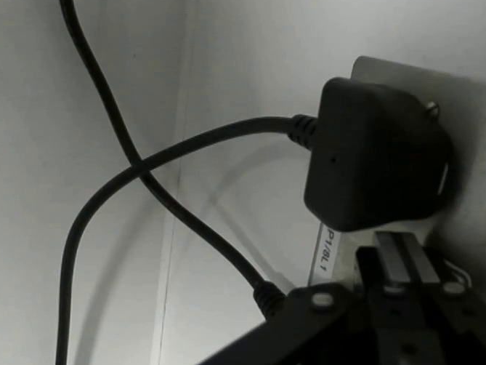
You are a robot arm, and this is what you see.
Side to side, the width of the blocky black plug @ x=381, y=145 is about 4.6 cm.
